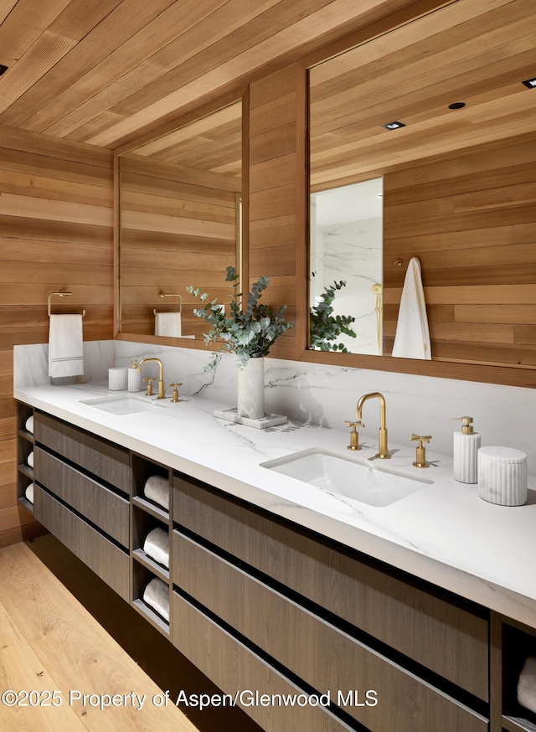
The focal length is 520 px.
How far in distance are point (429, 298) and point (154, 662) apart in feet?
5.38

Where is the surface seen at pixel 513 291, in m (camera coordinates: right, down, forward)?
(0.65, -0.19, 1.37)

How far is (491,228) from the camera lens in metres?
1.40

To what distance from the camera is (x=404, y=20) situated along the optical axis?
1.58 meters

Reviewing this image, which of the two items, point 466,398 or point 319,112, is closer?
point 466,398

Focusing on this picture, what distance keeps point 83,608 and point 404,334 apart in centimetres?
182

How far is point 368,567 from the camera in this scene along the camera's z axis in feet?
3.43

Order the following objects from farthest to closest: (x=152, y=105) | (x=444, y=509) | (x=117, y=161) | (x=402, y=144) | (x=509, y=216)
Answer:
(x=117, y=161) → (x=152, y=105) → (x=402, y=144) → (x=509, y=216) → (x=444, y=509)

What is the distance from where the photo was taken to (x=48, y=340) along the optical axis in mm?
2852

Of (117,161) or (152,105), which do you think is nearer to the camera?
(152,105)

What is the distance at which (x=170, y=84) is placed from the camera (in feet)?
7.14

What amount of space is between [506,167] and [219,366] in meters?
1.40

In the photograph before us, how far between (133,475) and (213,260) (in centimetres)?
101

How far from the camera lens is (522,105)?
1.36 m

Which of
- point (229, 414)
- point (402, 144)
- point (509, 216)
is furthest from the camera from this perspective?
point (229, 414)

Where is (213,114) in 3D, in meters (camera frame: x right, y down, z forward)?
(-0.24, -1.11, 2.31)

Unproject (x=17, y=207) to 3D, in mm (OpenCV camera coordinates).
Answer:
(-1286, -813, 2678)

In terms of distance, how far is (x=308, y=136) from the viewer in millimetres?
1908

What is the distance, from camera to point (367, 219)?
5.53 ft

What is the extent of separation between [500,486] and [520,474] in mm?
49

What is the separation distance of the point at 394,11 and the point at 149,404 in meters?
1.76

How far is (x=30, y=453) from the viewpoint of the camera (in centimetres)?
276

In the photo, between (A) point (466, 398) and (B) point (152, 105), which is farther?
(B) point (152, 105)
